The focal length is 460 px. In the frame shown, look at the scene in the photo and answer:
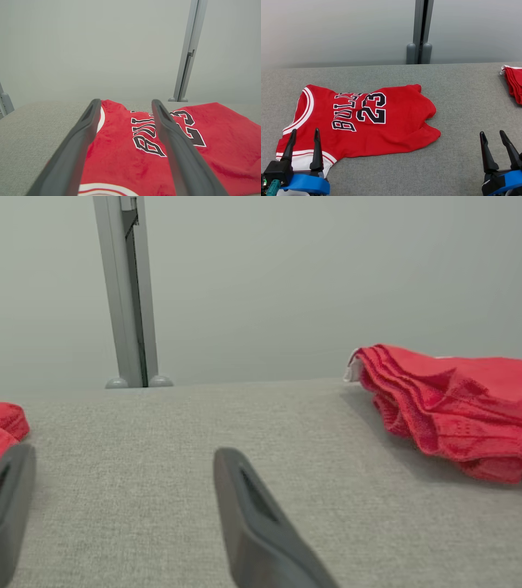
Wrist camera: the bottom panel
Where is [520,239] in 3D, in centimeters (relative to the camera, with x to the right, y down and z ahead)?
(30.9, -18.6, 67.6)

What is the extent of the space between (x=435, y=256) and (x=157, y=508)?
553 millimetres

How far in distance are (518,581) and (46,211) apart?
0.616 m

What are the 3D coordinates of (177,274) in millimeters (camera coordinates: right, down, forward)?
(-115, -163, 632)

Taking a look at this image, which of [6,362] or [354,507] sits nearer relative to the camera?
[354,507]

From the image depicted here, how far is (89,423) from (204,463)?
0.111 metres

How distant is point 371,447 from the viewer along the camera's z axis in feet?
1.060

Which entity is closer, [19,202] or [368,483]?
[368,483]

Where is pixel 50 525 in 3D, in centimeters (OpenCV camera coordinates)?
(-11.6, 7.5, 23.0)

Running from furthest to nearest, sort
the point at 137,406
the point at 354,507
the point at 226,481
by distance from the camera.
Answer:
the point at 137,406 → the point at 354,507 → the point at 226,481

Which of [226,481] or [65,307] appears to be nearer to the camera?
[226,481]

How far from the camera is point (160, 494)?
0.855 feet

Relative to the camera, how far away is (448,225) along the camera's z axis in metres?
0.656

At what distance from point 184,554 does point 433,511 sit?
13.6 cm

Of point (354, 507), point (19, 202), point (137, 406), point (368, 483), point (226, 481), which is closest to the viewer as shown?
point (226, 481)

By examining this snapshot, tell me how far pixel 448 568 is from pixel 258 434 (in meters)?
0.142

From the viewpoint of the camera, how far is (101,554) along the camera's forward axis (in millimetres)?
215

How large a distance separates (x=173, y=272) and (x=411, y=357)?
0.382 metres

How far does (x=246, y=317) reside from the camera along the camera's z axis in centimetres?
67.2

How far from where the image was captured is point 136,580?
205 millimetres

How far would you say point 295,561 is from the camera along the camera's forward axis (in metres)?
0.078

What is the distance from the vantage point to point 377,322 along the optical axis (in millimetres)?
699

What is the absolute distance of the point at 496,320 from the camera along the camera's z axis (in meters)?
0.721
